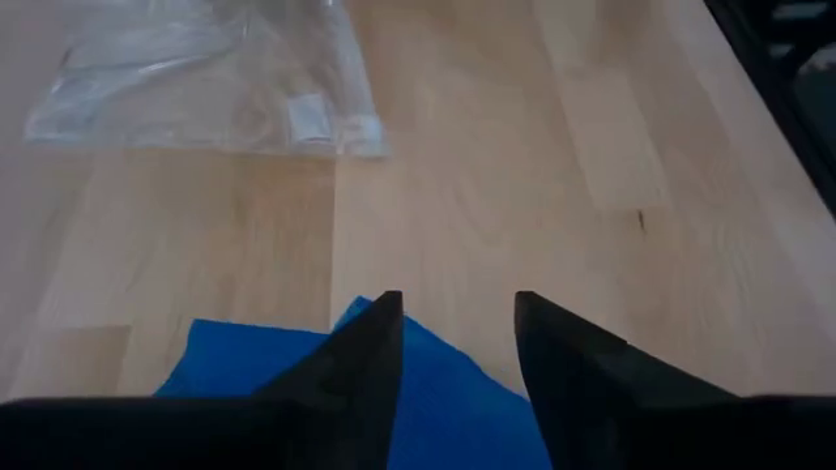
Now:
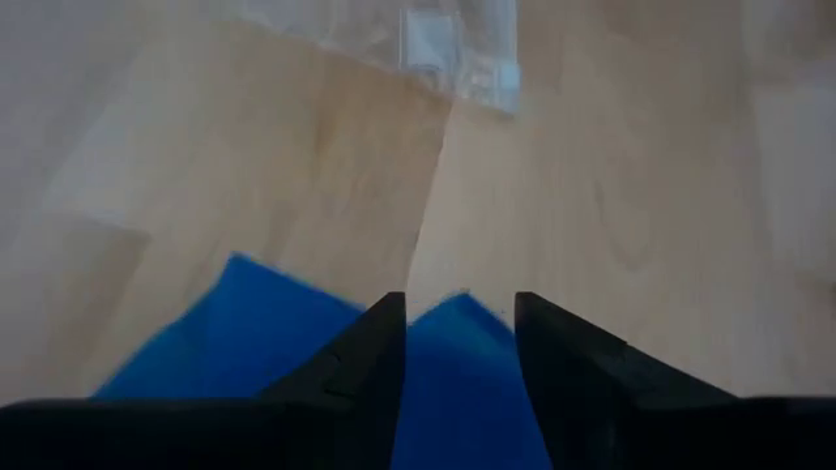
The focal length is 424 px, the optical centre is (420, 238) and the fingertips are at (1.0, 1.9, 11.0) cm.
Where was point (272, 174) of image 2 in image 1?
[209, 253]
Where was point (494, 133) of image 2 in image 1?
[373, 173]
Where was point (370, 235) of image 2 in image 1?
[295, 277]
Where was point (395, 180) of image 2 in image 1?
[305, 231]
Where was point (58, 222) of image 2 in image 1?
[53, 338]
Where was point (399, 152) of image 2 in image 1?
[303, 209]
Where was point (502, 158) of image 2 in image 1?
[382, 190]
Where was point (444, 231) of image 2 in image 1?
[350, 258]
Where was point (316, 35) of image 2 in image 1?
[218, 143]
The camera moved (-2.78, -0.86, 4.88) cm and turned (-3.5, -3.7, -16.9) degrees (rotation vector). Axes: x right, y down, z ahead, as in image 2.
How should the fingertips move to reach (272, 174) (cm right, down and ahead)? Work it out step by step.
In image 1: (209, 253)
Lens distortion: small
Without the rotation = (209, 253) rotated by (3.5, 3.7, 16.9) degrees = (249, 171)
Parallax in x = 249 − 272 = -23 px
Pixels from centre = 249 − 420 = -171 px
Depth = (focal length × move right − pixels from centre × move ahead) / parallax = (424 × (-2.78) − (-171) × 4.88) / (-23) = (-1178.72 − (-834.48)) / (-23) = -344.24 / (-23) = 15.0 cm
Right of the camera = (x − centre x) × depth / focal length = (272 − 420) × 15.0 / 424 = -5.2 cm
Down from the camera = (y − centre y) × depth / focal length = (174 − 238) × 15.0 / 424 = -2.3 cm
Offset = (right, down, depth) − fingertips = (-5.2, -2.3, 15.0) − (1.0, 1.9, 11.0) = (-6.2, -4.2, 4.0) cm
Is that point where the fingertips would close? no
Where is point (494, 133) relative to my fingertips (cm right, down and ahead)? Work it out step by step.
In image 1: (373, 173)
Lens distortion: small
Without the rotation = (373, 173) rotated by (3.5, 3.7, 16.9) degrees = (425, 140)
Parallax in x = 425 − 494 = -69 px
Pixels from centre = 425 − 420 = 5 px
Depth = (focal length × move right − pixels from centre × move ahead) / parallax = (424 × (-2.78) − 5 × 4.88) / (-69) = (-1178.72 − 24.4) / (-69) = -1203.12 / (-69) = 17.4 cm
Right of the camera = (x − centre x) × depth / focal length = (494 − 420) × 17.4 / 424 = 3.0 cm
Down from the camera = (y − centre y) × depth / focal length = (133 − 238) × 17.4 / 424 = -4.3 cm
Offset = (right, down, depth) − fingertips = (3.0, -4.3, 17.4) − (1.0, 1.9, 11.0) = (2.0, -6.2, 6.4) cm
Is that point where the fingertips would close? no
